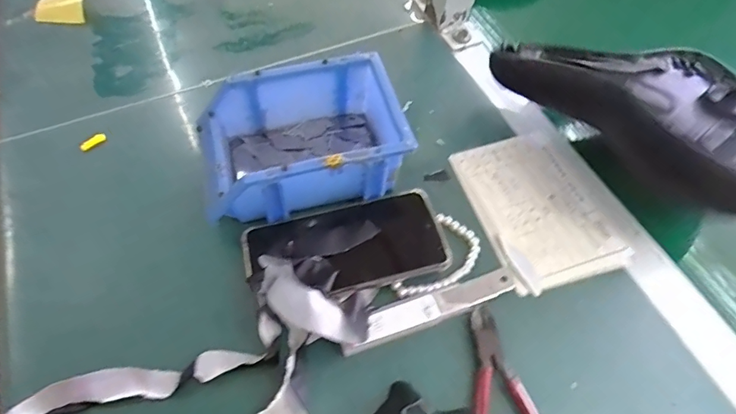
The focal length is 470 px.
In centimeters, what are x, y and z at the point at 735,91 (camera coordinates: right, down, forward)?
(32.8, -10.5, 45.1)

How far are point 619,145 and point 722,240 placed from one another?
319 mm

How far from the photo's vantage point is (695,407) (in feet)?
1.265

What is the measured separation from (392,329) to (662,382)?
8.36 inches

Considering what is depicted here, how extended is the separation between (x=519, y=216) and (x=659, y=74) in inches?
7.66

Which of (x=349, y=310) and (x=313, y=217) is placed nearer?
(x=349, y=310)

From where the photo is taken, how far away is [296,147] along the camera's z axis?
1.537 feet

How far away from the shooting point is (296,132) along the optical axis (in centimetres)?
47.8

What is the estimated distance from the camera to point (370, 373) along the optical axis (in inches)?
14.21

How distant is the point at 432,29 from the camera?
0.587 metres

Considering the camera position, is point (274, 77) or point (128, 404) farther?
point (274, 77)

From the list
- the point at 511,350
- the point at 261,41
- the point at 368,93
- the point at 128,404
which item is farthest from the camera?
the point at 261,41

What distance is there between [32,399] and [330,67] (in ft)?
1.163

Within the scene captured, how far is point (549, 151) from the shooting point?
487mm

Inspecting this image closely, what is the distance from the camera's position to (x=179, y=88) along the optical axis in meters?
0.513

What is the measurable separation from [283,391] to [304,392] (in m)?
0.016

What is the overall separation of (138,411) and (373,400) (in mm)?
173

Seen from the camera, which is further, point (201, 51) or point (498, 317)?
point (201, 51)

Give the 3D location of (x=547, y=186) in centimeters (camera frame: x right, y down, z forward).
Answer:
(16.9, -2.0, 46.6)

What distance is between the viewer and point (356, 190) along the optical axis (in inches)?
16.80

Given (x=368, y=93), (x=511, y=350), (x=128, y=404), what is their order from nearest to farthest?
(x=128, y=404), (x=511, y=350), (x=368, y=93)

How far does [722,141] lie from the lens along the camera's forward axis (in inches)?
15.69

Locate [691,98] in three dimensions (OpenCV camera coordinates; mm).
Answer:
(301, -103, 467)
